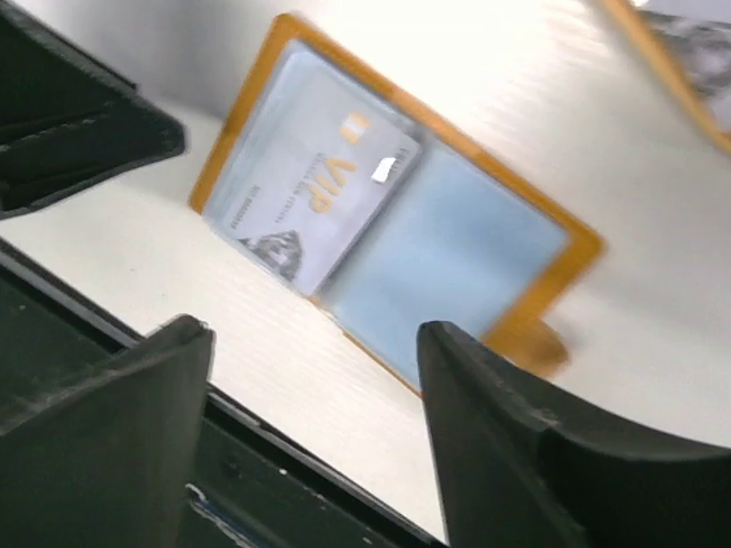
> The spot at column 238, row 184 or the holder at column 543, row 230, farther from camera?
the spot at column 238, row 184
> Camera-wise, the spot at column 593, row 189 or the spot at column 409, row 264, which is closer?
the spot at column 593, row 189
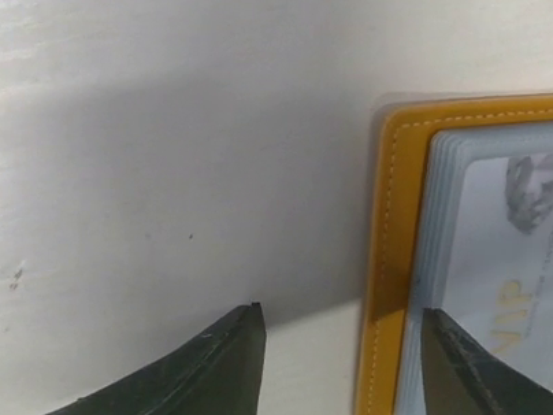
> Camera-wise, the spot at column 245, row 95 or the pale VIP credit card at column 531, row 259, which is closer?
the spot at column 245, row 95
